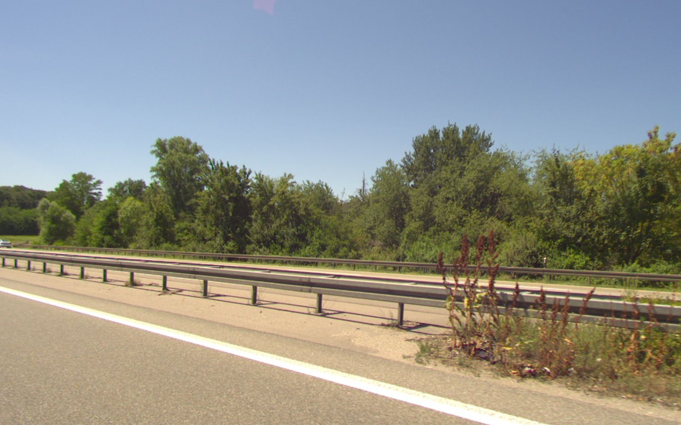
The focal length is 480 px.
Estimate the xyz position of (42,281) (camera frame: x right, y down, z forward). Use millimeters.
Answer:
(-10069, 2270, 16539)

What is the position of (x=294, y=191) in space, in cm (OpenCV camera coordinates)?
(-471, -208, 4978)

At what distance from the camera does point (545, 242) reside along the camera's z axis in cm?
2831

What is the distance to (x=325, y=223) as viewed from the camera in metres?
41.7

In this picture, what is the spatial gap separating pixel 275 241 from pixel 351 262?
12.8 metres

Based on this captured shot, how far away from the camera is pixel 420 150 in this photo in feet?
208

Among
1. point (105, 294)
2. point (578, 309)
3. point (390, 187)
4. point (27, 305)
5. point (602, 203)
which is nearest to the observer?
point (578, 309)

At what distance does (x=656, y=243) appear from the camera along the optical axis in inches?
960

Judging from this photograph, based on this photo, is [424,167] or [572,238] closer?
[572,238]

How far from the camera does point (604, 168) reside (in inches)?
1001

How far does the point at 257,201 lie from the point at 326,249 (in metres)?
8.31

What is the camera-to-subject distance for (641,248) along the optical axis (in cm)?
2626

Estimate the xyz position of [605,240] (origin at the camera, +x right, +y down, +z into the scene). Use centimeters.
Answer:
(1469, 152, 2566)

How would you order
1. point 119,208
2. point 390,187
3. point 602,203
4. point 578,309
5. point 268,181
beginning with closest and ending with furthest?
point 578,309, point 602,203, point 268,181, point 390,187, point 119,208

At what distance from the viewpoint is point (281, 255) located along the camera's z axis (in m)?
43.3

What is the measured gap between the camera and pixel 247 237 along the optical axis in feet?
154

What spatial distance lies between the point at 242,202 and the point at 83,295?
36.3 metres

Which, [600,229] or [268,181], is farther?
[268,181]

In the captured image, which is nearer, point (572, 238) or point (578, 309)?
point (578, 309)

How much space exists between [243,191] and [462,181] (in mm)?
25615

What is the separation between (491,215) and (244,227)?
2736 cm

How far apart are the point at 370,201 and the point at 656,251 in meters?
46.3

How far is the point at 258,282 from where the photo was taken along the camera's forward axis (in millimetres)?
9905
